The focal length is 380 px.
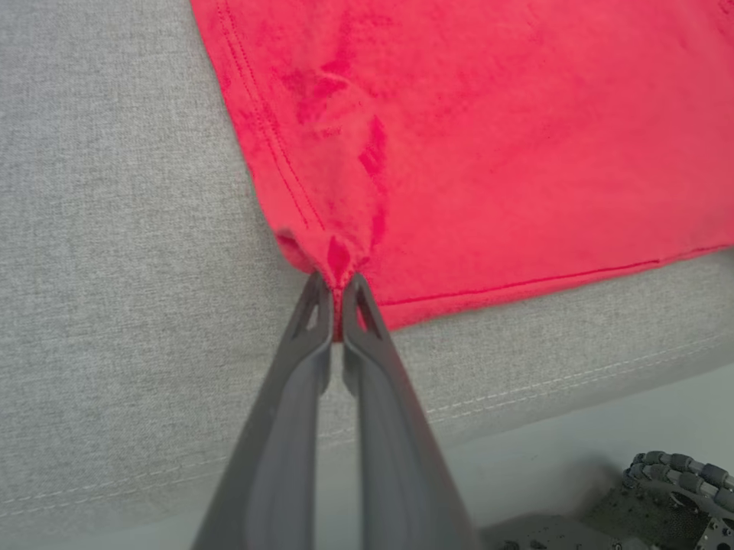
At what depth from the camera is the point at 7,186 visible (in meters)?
0.137

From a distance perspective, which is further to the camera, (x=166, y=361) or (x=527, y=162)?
(x=527, y=162)

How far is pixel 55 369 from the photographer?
5.32 inches

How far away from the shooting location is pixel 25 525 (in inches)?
5.15

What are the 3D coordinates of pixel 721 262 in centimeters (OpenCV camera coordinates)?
(21.2, -0.8, 23.6)

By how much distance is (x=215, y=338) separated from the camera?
153 mm

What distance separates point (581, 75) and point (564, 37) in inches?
1.01

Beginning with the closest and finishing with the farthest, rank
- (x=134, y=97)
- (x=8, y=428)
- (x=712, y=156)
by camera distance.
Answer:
1. (x=8, y=428)
2. (x=134, y=97)
3. (x=712, y=156)

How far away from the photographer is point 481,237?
191 mm

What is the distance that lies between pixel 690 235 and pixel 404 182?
0.173m

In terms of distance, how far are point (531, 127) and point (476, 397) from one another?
0.482 feet

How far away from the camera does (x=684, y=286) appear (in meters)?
0.227

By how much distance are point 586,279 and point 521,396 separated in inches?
2.76

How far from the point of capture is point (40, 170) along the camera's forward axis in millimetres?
141

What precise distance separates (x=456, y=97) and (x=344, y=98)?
64 mm

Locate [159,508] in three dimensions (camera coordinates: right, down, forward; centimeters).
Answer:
(-8.7, 9.9, 14.8)

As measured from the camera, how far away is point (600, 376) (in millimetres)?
214

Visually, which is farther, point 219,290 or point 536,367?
point 536,367

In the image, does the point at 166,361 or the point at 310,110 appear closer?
the point at 166,361

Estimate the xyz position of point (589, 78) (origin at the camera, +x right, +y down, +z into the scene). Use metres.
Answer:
(0.130, -0.116, 0.224)

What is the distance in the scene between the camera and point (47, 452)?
13.3 cm

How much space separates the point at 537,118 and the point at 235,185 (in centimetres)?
16.7

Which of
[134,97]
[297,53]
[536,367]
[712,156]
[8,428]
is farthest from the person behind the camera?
[712,156]
